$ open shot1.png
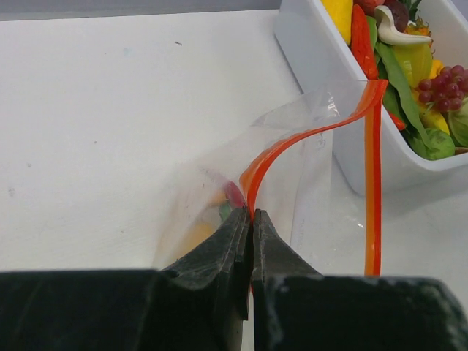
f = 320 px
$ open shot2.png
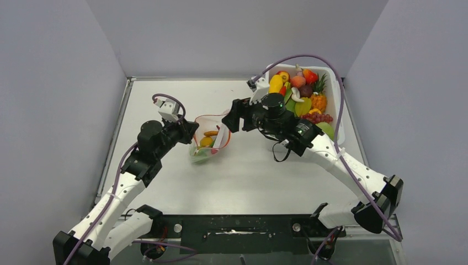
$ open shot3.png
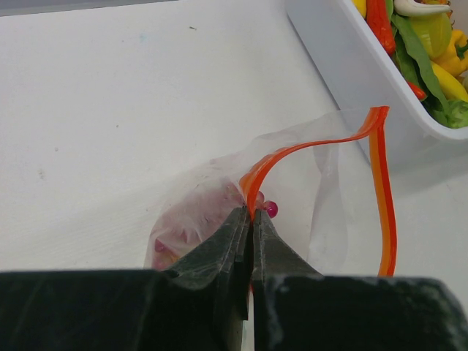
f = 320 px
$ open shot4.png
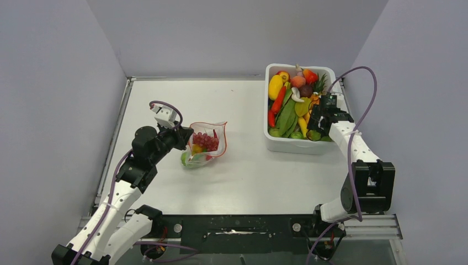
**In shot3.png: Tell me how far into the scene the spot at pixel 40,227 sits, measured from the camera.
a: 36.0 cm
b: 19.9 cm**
a

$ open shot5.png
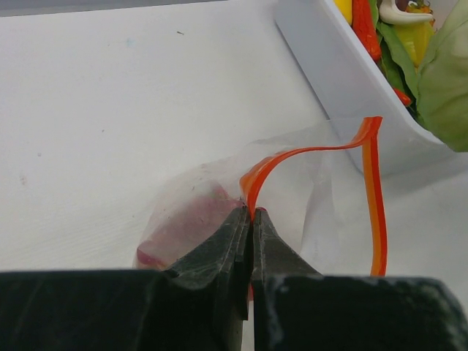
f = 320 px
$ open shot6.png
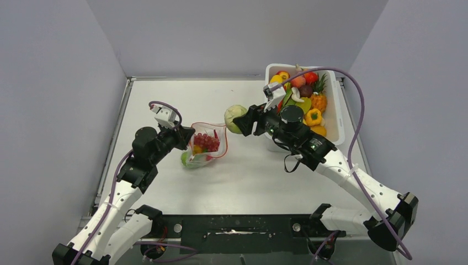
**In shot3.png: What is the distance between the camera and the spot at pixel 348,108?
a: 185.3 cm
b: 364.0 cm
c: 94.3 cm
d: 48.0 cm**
d

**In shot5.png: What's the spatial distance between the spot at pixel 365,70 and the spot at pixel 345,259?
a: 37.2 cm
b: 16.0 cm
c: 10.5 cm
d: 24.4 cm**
d

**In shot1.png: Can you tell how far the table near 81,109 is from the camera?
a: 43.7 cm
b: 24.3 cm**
a

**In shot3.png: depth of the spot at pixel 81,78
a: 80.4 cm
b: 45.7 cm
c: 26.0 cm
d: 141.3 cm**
b

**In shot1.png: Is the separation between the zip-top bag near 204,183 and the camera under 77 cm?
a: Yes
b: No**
a

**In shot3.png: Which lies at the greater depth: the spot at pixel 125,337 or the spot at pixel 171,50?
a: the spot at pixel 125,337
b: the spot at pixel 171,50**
b

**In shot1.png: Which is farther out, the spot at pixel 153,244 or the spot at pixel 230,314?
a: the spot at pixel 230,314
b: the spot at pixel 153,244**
b

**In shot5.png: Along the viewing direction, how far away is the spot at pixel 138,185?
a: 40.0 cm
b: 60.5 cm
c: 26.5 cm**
a

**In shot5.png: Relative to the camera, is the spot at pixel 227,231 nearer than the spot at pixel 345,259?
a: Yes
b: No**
a

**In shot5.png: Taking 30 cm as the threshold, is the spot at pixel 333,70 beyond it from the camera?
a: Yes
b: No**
a

